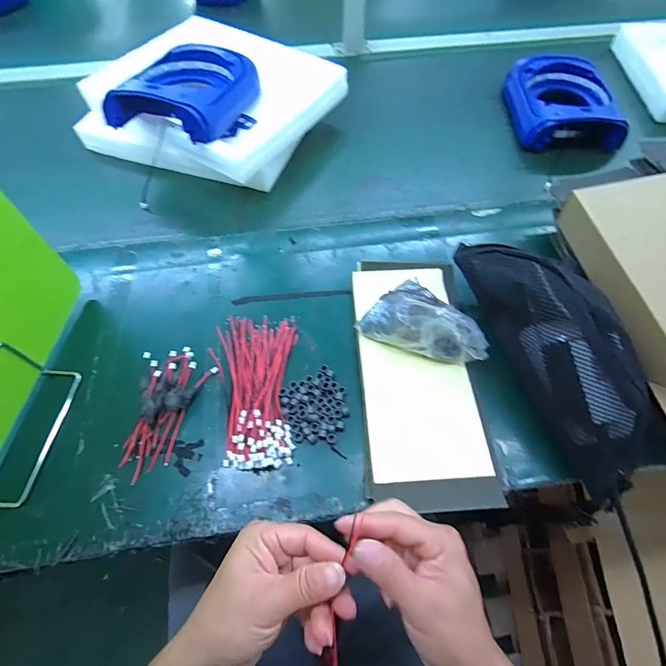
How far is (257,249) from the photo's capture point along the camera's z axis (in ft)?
1.824

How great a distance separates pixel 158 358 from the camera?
457mm

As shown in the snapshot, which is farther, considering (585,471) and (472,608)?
(585,471)

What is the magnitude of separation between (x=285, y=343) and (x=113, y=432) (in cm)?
20.9

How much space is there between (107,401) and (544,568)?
0.844 m

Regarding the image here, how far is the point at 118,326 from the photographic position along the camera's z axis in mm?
491

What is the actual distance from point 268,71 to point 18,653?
130.5 cm

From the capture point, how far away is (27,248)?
46.6 centimetres

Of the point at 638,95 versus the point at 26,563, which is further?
the point at 638,95

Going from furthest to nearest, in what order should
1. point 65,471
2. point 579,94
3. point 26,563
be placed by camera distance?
point 579,94 > point 65,471 > point 26,563

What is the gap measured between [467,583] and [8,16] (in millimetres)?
1399

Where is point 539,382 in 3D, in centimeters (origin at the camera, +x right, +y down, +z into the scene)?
(22.8, 5.5, 42.8)

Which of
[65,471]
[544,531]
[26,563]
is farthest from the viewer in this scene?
[544,531]

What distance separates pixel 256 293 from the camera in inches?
20.53

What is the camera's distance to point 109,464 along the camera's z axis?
1.313ft

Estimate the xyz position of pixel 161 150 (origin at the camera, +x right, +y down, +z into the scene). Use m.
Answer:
(-0.254, -0.270, 0.573)

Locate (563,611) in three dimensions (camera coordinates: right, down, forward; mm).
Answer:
(427, 515, 716)

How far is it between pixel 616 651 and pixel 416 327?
64.8cm

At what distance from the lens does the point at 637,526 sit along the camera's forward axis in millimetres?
944

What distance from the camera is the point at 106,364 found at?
459 millimetres

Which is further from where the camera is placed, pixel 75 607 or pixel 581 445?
pixel 75 607

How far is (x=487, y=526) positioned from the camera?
2.955 ft

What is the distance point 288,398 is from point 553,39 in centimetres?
96.0
